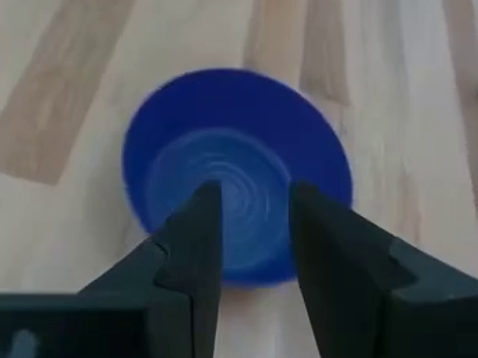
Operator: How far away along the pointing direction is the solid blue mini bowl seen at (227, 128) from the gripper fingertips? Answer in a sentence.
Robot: The approach-axis offset between the TCP and the solid blue mini bowl seen at (227, 128) is 0.164 metres.
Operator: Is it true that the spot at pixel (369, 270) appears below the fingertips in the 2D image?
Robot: Yes.
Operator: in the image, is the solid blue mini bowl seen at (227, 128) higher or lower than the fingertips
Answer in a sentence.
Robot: In the image, the solid blue mini bowl seen at (227, 128) appears higher than the fingertips.
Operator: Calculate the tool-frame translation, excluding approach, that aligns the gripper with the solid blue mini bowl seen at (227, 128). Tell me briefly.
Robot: Move the gripper 0.001 metres left and 0.049 metres down.
